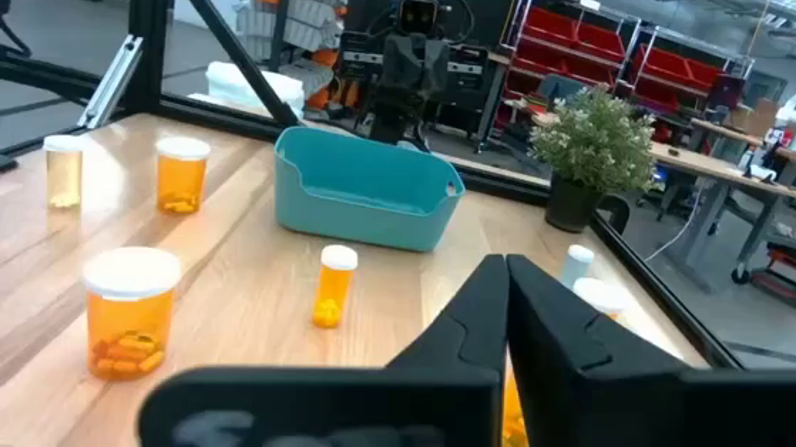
From the wrist camera's point of view, how high or low is the round white cap at <131, 274> relative to the gripper's aim (centimeters)?
7.6 down
Along the direction of approach, how far does the round white cap at <131, 274> lie ahead of the tips (centimeters)?
12.6
The round white cap at <131, 274> sideways from the fingers: how far (centimeters)?
19.2 to the left
